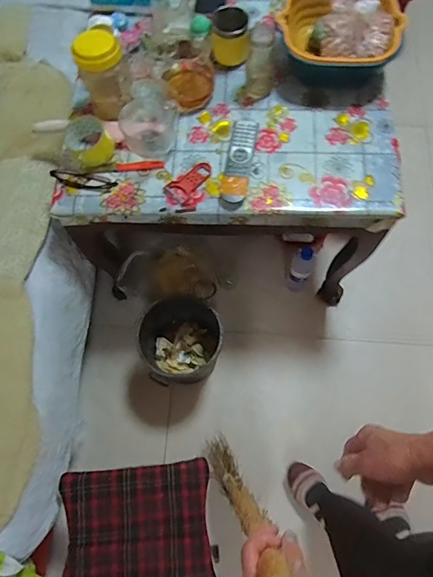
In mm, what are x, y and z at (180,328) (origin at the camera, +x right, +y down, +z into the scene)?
(-98, 109, 1168)

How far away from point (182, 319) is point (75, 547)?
22.32 inches

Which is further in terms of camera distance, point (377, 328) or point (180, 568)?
point (377, 328)

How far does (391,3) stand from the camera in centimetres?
87.2

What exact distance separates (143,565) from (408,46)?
2.123m

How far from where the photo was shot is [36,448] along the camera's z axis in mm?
860

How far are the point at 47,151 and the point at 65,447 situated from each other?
2.251 ft

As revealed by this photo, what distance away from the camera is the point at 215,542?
110.6cm

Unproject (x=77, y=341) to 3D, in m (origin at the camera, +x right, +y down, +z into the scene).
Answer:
(-0.344, 0.132, 1.052)

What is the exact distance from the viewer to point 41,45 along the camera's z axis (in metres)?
1.125

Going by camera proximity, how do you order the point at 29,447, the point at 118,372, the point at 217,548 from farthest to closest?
the point at 118,372 → the point at 217,548 → the point at 29,447

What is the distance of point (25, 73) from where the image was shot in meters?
1.062

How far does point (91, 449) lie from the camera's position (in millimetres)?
1160

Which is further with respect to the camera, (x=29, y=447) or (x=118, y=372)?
(x=118, y=372)

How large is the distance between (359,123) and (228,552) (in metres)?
1.052

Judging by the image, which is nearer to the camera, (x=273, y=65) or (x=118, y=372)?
(x=273, y=65)

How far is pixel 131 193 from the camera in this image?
85.0cm

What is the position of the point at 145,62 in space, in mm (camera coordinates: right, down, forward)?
(-163, -519, 974)

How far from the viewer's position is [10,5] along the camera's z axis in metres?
1.218

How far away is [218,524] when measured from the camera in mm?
1142

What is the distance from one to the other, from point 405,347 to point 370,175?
60.1cm

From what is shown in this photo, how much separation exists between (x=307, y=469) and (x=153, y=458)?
0.413m

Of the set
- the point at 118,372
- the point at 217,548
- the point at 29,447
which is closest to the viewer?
the point at 29,447
